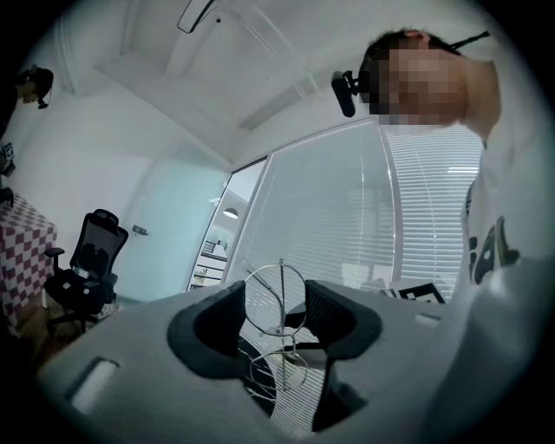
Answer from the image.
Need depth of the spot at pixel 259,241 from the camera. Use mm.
Somewhere near 966mm.

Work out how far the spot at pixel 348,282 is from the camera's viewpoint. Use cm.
Somewhere near 51.9cm.

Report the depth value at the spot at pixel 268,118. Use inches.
About 85.3in.

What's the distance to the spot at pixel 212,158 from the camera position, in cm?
I'd estimate 187.2cm.

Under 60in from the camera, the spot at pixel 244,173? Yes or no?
no

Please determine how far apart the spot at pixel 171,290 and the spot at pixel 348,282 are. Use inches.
84.6in

